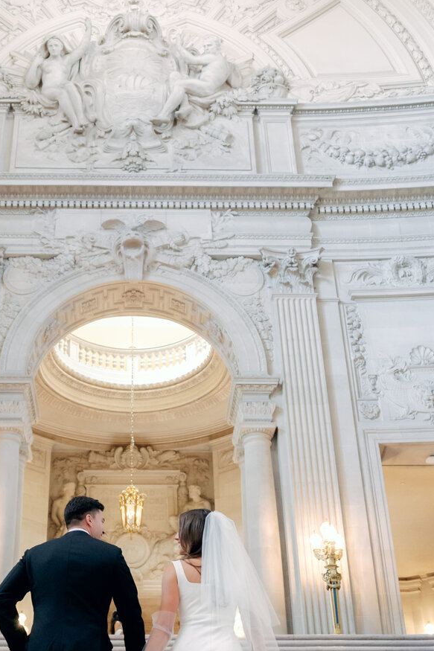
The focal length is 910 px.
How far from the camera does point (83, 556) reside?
396 centimetres

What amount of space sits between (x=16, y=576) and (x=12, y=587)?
6 centimetres

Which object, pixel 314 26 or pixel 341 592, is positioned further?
pixel 314 26

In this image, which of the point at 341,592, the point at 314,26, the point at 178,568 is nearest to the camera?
the point at 178,568

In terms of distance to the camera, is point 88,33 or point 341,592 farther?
point 88,33

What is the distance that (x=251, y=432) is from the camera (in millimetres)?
13932

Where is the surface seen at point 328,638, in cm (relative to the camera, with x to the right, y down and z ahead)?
(111, 315, 942)

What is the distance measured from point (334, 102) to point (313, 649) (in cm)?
1086

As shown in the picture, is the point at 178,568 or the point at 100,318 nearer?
the point at 178,568

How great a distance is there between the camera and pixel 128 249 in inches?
590

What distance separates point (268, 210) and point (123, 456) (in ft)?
25.9

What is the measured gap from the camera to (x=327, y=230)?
623 inches

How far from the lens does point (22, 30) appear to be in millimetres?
17564

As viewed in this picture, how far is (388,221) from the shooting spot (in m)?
15.8

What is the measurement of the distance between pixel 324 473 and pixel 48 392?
8.32 metres

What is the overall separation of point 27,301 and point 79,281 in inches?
35.8

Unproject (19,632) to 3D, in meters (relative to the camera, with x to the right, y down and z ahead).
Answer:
(-0.88, 1.38, 4.08)

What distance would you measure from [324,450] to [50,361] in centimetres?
794

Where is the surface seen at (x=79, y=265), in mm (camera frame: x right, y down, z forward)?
(-2273, -983, 14920)

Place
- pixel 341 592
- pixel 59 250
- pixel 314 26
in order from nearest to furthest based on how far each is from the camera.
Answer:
pixel 341 592 < pixel 59 250 < pixel 314 26

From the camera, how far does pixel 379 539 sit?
43.6ft

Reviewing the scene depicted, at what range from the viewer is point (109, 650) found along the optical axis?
12.8 ft

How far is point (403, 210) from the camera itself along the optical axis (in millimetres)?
15807
